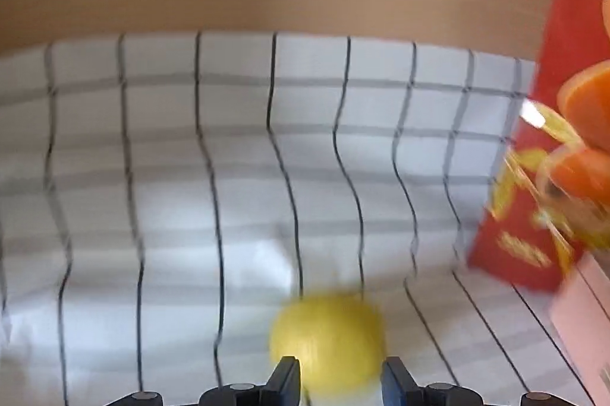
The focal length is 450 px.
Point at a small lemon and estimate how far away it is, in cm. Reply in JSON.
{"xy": [332, 333], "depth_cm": 22.0}
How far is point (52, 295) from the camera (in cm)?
21.4
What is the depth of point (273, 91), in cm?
26.5
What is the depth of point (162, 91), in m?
0.243
